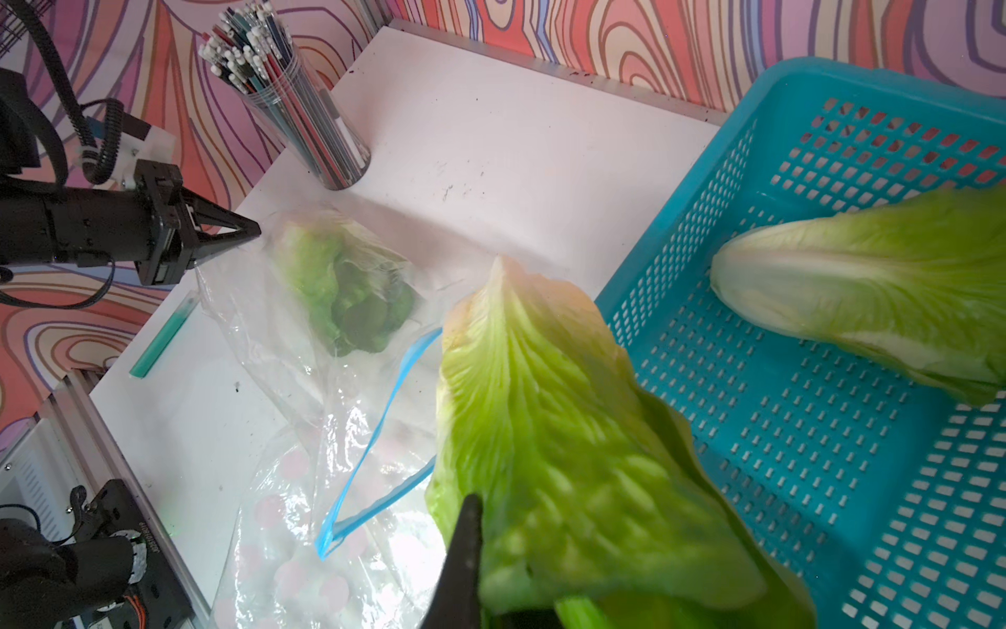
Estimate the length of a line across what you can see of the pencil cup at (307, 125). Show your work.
Physical size ≈ 7.2 cm
Opposite edges: (286, 141), (334, 106)
Apparent size = √((334 − 286)² + (141 − 106)²) = 59 px
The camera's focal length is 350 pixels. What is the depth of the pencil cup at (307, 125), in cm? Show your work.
Depth = focal length × physical size / apparent size = 350 × 7.2 / 59 = 42.7 cm
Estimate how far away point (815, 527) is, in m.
0.27
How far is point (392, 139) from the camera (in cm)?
51.3
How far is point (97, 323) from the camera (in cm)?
51.5
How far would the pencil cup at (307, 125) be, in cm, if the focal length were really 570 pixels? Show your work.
Depth = focal length × physical size / apparent size = 570 × 7.2 / 59 = 69.6 cm
